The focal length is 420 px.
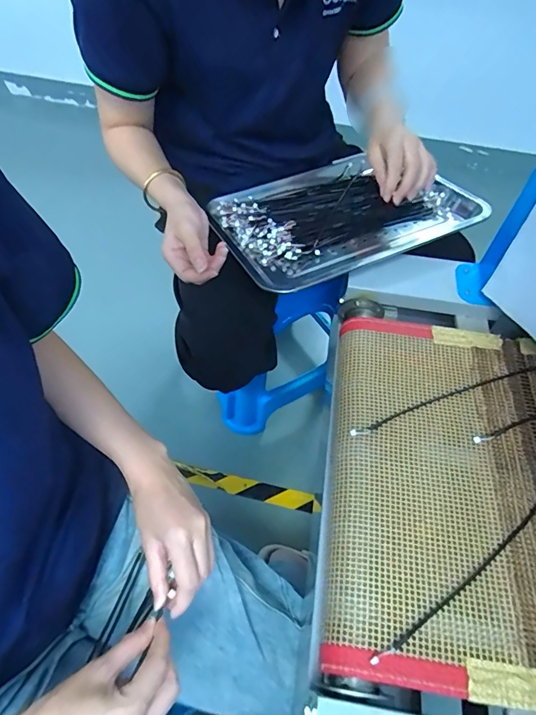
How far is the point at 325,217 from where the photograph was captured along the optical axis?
26.18 inches

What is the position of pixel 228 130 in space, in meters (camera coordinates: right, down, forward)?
(-0.063, -0.359, 0.666)

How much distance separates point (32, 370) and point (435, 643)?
405mm

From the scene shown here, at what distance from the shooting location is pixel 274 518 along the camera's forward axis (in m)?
0.975

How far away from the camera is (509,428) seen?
483mm

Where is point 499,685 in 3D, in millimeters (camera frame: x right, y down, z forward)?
(192, 272, 348)

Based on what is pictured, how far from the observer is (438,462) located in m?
0.462

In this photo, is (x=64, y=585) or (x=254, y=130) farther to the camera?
(x=254, y=130)

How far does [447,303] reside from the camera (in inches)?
23.08

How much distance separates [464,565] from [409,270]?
39.2 cm

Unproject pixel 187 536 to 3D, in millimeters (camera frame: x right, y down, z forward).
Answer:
(-66, 147, 345)

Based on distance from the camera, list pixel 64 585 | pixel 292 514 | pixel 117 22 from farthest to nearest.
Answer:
pixel 292 514
pixel 117 22
pixel 64 585

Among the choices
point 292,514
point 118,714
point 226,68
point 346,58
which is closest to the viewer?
point 118,714

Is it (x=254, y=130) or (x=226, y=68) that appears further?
(x=254, y=130)

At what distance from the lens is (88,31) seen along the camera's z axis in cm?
54.1

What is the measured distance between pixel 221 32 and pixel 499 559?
703 millimetres

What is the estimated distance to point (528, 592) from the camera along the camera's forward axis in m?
0.388

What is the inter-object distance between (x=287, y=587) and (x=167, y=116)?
28.27 inches

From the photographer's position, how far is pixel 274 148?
69.0 centimetres

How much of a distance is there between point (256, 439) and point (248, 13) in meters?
0.880

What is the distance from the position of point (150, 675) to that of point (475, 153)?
7.520ft

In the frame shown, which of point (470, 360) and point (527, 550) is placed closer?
point (527, 550)

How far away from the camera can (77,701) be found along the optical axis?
0.915ft
